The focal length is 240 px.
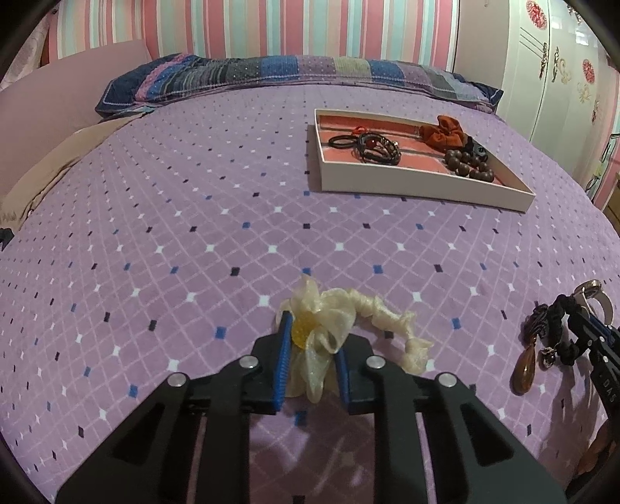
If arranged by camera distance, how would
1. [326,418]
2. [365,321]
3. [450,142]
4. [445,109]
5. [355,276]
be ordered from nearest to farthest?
[326,418] → [365,321] → [355,276] → [450,142] → [445,109]

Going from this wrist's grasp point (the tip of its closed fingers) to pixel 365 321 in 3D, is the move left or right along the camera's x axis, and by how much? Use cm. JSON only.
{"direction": "right", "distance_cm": 3.6}

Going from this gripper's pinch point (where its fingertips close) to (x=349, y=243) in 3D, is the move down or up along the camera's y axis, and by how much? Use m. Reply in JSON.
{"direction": "up", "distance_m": 0.044}

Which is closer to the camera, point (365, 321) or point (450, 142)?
point (365, 321)

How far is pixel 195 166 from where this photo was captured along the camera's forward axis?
303 millimetres

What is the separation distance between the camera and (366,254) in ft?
0.61

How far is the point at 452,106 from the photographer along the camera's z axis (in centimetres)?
75.9

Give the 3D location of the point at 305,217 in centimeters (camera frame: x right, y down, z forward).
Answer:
(-0.5, -3.4, 21.8)

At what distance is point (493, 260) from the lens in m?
0.18

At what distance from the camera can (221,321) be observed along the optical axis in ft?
0.47

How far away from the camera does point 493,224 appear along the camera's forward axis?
0.22 meters

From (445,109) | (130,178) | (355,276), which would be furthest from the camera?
(445,109)

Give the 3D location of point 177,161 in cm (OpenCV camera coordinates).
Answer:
(-21.5, -15.1, 32.2)

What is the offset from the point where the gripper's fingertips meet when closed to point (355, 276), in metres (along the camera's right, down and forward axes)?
(0.033, -0.019, 0.042)

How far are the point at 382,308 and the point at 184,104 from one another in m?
1.03

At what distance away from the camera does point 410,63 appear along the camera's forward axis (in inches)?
41.18

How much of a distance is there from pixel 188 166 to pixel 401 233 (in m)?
0.30

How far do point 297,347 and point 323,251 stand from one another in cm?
9.7

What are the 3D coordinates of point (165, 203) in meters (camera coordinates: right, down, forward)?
(-0.171, -0.060, 0.239)

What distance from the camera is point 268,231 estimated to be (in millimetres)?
204

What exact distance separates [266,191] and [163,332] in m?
0.17

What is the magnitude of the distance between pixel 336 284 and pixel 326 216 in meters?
0.08

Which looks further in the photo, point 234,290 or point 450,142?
point 450,142

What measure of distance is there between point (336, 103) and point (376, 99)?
0.19 m

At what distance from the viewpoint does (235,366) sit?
7.1 centimetres

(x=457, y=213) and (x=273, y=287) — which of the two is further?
(x=457, y=213)

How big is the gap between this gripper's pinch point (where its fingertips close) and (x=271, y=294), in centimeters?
4.1
